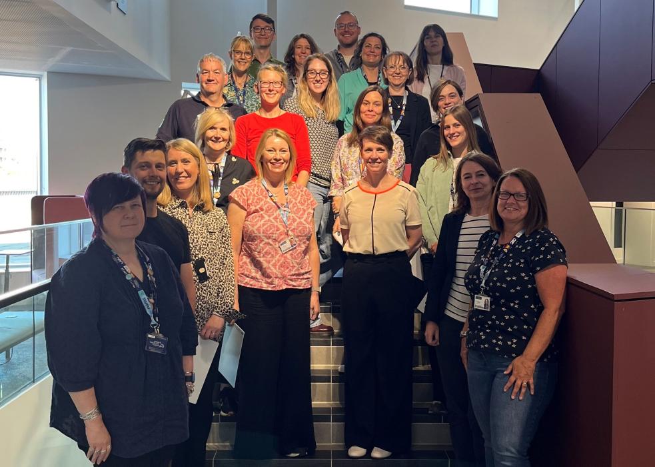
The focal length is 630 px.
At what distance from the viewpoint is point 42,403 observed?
2.61m

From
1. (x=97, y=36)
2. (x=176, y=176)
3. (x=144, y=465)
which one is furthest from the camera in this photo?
(x=97, y=36)

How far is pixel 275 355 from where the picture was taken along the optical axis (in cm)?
311

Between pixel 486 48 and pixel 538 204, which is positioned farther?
pixel 486 48

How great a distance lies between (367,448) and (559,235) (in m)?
1.46

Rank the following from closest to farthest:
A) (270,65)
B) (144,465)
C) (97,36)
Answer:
(144,465), (270,65), (97,36)

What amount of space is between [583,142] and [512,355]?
4.42 m

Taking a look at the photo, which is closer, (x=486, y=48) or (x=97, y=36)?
(x=97, y=36)

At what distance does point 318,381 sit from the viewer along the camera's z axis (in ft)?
12.1

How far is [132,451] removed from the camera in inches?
74.8

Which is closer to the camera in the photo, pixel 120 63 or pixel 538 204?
pixel 538 204

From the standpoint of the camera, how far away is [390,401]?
318cm

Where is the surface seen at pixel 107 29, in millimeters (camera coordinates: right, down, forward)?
(-2336, -2170, 6656)

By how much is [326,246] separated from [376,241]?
0.91 m

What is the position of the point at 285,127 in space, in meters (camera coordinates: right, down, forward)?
(-0.25, -0.63, 3.71)

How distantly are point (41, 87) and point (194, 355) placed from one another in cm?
830

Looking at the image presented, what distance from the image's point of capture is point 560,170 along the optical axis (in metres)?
3.46

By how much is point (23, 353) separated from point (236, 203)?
1.11 m

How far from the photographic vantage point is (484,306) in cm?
245

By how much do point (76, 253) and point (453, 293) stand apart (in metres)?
1.73

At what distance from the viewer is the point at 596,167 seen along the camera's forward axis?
20.6 feet

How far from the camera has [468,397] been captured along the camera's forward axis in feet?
9.67

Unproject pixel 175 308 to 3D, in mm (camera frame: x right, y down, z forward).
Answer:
(-486, 240, 2002)
